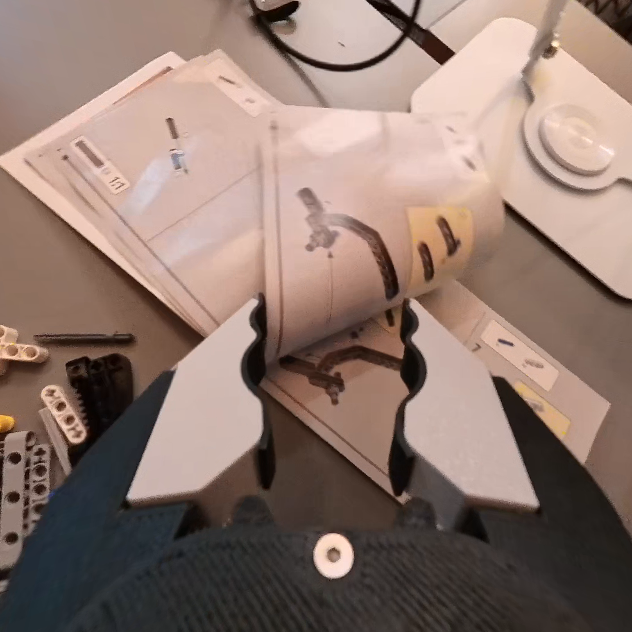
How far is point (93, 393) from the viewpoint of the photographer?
0.163 metres

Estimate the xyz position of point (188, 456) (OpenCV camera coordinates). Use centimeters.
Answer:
(-2.6, 2.9, 6.9)

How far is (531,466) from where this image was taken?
63mm

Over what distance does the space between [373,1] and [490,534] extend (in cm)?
37.0

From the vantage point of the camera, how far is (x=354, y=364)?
18.3cm

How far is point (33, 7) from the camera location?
23.0cm

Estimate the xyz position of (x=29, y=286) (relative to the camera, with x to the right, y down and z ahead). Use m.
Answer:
(-0.146, -0.014, 0.181)

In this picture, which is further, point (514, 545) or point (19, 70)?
point (19, 70)

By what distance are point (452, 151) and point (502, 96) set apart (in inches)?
5.22

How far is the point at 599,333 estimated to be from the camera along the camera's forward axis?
209 millimetres

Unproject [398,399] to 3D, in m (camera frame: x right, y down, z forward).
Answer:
(0.047, 0.047, 0.180)

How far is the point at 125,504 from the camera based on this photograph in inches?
2.41

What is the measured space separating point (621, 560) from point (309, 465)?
0.137 m

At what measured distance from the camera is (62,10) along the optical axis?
232mm

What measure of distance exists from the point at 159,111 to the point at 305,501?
240 mm

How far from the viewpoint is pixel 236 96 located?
219 mm

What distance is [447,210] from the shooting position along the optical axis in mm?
164

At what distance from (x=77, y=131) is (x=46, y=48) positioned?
2.58 inches

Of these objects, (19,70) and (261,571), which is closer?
(261,571)

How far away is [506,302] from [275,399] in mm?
159
